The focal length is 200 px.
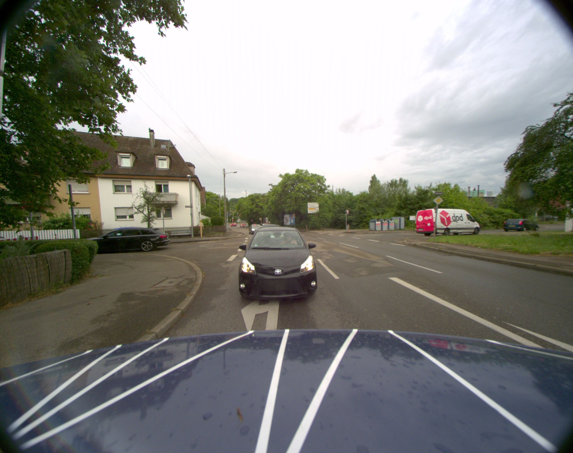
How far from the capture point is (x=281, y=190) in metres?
35.5

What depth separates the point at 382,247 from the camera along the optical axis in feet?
43.4

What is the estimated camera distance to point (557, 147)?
10454mm

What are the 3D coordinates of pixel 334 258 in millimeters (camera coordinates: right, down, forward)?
(2200, 1385, 9538)

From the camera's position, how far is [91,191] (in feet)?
67.3

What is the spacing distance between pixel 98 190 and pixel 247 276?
25.6m

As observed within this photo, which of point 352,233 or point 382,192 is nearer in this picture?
point 352,233

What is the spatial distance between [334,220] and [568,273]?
39.3 meters

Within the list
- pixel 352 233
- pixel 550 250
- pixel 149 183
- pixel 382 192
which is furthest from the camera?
pixel 382 192

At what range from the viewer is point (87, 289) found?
16.8 ft

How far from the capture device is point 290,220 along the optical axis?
46.5 meters

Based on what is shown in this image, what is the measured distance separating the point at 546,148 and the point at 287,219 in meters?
40.2

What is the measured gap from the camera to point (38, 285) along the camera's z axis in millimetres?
4204

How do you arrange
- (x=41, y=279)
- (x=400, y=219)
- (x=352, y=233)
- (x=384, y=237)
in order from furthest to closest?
(x=400, y=219), (x=352, y=233), (x=384, y=237), (x=41, y=279)

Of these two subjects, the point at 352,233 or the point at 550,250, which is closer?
the point at 550,250

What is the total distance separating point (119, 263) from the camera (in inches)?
338

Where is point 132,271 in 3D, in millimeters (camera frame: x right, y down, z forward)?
(-5445, 1492, 7061)

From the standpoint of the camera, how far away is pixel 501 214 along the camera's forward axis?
33214 millimetres

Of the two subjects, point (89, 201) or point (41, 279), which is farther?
point (89, 201)

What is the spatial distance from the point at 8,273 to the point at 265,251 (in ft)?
16.5

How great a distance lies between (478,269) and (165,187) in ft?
88.0

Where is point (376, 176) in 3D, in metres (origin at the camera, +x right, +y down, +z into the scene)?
(23.95, -14.08, 54.02)

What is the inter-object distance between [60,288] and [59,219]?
63.0 feet
